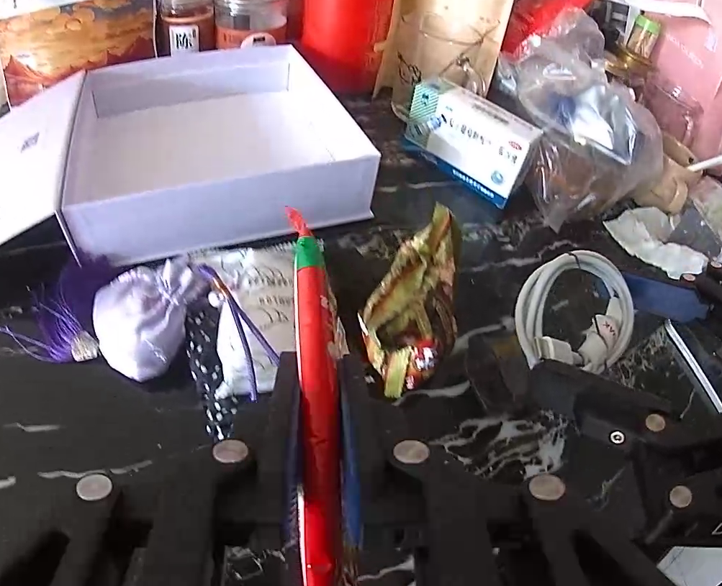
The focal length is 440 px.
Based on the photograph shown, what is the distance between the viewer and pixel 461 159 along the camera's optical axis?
386mm

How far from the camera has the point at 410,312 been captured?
0.691ft

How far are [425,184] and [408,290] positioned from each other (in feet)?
0.66

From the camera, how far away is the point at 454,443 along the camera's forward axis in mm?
245

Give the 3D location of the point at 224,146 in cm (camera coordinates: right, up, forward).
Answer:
(-12.4, 13.3, 37.3)

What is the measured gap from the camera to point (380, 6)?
0.39 meters

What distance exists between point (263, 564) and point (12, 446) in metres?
0.16

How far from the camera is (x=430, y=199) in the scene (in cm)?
37.9

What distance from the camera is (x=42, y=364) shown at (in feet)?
0.73

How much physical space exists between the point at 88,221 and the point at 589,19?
0.51m

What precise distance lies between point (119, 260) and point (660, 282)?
325 millimetres

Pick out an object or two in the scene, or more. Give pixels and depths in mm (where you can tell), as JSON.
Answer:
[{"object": "flat red snack packet", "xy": [315, 300], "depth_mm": 119}, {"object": "gold-green wrapper", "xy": [414, 300], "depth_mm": 216}, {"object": "cable", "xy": [541, 285]}, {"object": "white packet", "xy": [268, 285], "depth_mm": 231}, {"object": "purple sachet", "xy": [142, 313], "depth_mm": 216}]

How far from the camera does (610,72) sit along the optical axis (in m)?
0.46

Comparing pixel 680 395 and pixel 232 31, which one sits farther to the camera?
pixel 232 31

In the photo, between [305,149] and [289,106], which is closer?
[305,149]

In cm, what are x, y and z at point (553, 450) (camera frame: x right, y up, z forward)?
(12.3, -10.2, 25.0)

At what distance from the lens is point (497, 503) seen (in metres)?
0.07
